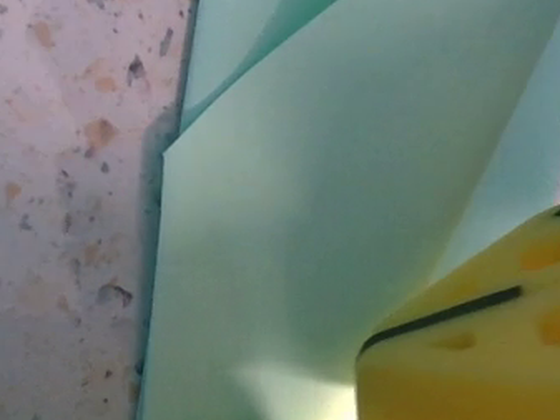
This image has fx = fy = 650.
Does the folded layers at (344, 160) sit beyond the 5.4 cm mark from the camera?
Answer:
Yes.
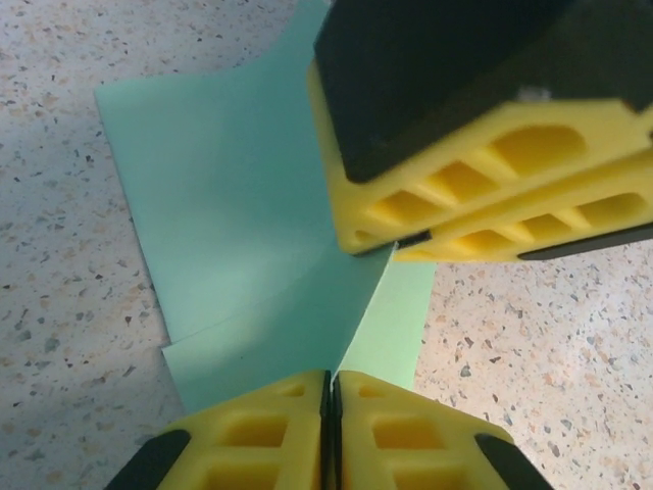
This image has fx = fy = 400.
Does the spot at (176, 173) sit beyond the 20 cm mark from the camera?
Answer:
No.
